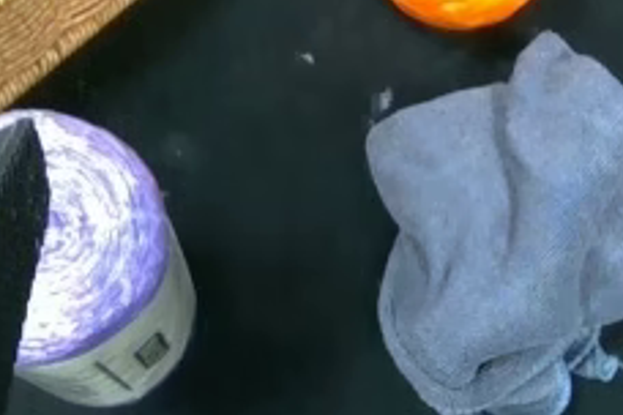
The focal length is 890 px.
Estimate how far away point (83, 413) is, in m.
0.299
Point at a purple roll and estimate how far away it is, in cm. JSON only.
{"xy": [113, 296], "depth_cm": 20.7}
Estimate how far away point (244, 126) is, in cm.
33.9
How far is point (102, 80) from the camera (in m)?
0.342
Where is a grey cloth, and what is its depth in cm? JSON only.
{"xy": [509, 165], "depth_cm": 28.8}
